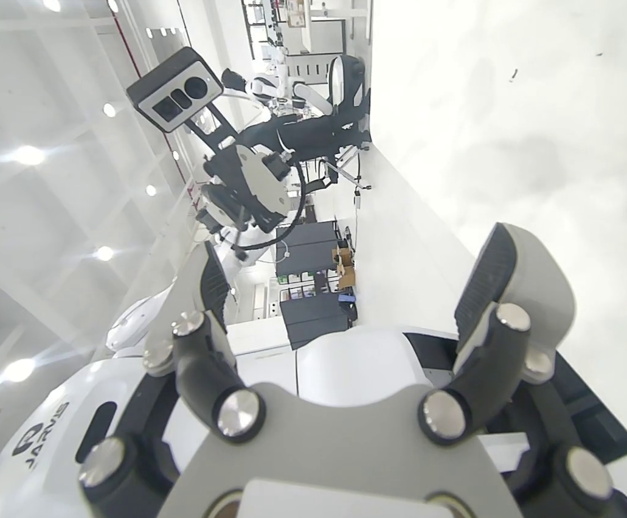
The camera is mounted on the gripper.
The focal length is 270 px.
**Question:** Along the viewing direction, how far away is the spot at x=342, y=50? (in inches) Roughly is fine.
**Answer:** 112 inches.

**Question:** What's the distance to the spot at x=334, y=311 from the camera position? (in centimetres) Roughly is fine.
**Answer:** It's 502 centimetres away.

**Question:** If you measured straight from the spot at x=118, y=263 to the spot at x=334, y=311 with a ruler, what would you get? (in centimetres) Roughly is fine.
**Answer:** About 385 centimetres, straight-line.

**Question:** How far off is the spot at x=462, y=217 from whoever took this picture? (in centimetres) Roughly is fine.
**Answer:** 34 centimetres, roughly.

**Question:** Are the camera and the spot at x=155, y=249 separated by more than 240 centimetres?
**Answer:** yep

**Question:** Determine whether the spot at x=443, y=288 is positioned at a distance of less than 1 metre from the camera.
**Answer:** nope

